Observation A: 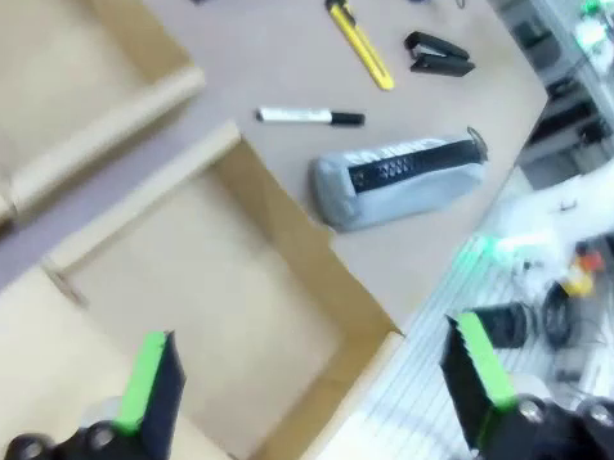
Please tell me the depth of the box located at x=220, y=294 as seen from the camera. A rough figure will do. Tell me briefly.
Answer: Maybe 41 centimetres.
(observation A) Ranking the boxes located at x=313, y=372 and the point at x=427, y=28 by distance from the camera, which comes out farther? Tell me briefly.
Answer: The point at x=427, y=28, by depth.
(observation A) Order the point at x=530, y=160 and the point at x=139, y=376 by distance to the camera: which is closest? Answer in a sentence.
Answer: The point at x=139, y=376 is closest.
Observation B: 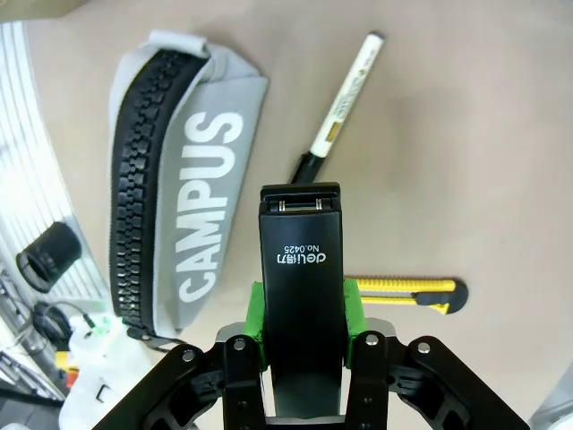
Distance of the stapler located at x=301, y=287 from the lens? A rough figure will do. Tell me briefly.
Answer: 12 centimetres.
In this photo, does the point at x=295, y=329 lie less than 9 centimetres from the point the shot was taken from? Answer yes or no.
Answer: no
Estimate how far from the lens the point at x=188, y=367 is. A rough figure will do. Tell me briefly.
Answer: 10 centimetres.
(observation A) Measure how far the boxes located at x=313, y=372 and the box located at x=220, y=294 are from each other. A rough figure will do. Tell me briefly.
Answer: Approximately 12 centimetres.
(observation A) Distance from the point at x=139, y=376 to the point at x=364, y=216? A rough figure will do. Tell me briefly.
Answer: Looks like 37 centimetres.
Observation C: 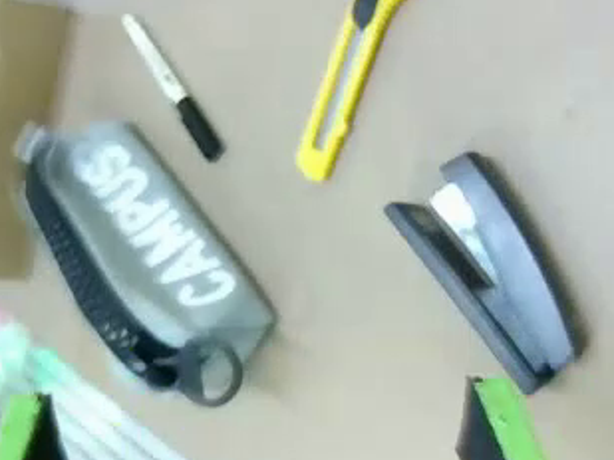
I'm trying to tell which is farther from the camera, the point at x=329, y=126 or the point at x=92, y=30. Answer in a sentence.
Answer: It would be the point at x=92, y=30.
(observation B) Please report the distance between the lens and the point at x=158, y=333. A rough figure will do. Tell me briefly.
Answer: Roughly 22 centimetres.
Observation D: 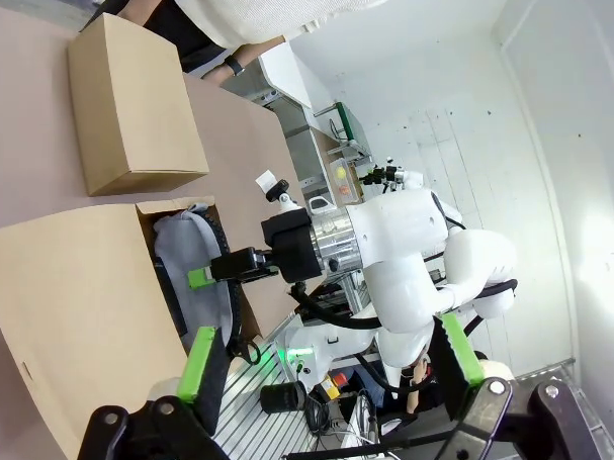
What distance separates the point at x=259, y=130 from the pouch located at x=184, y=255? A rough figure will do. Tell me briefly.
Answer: Approximately 65 centimetres.
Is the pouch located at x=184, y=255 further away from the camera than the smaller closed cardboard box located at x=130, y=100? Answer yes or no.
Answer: yes
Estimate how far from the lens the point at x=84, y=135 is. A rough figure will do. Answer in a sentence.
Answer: The depth is 40 centimetres.
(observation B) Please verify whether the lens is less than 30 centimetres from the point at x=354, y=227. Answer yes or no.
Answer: yes
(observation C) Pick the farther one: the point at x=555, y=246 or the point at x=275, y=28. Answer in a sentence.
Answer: The point at x=275, y=28 is the more distant one.
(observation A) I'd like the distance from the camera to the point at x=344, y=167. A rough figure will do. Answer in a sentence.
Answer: It's about 43 centimetres away.
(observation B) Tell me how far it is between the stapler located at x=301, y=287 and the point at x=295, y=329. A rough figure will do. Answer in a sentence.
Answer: It comes to 2 centimetres.
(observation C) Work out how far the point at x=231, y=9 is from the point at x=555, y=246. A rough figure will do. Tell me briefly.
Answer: Somewhere around 26 centimetres.
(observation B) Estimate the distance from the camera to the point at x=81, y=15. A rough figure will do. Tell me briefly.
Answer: 18 centimetres from the camera.
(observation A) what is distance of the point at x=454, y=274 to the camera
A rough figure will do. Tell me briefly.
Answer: Somewhere near 80 centimetres.
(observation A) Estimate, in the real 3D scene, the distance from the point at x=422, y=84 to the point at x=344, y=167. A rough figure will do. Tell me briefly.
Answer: Just about 28 centimetres.
